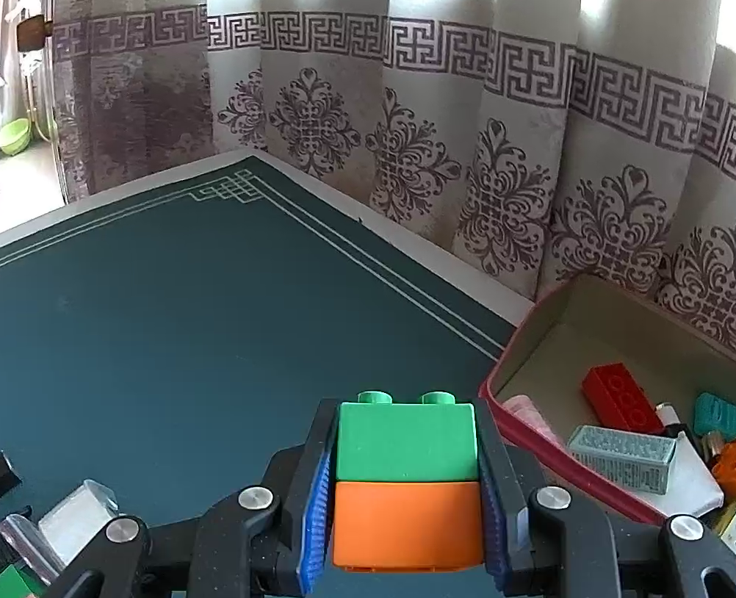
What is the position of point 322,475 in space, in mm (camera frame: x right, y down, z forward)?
(-10, 37, 88)

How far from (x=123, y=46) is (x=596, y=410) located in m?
0.593

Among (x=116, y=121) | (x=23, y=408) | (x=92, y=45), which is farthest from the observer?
(x=116, y=121)

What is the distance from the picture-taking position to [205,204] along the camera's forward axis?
46.5 centimetres

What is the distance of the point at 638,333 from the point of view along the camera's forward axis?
0.317m

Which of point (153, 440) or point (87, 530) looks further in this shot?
point (153, 440)

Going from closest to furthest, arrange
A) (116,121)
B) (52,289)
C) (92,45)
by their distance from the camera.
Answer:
(52,289)
(92,45)
(116,121)

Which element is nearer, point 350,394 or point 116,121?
point 350,394

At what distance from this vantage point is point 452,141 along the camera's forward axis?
15.54 inches

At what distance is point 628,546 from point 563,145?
31.4 centimetres

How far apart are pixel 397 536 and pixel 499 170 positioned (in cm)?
30.7

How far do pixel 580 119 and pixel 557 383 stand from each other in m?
0.197

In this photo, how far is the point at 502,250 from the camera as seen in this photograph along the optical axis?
382mm

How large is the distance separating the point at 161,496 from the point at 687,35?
0.413 metres

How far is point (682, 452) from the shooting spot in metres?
0.217

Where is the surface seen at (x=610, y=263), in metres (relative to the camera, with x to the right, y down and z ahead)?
(0.185, -0.027, 0.310)

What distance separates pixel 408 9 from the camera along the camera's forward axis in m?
0.334

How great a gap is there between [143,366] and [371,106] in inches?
13.42

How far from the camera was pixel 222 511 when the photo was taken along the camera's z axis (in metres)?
0.073

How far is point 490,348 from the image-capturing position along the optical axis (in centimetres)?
33.3

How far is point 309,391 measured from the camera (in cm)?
28.7

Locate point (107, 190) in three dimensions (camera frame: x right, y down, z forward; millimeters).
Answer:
(-323, -132, 479)

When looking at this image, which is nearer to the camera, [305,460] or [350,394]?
[305,460]
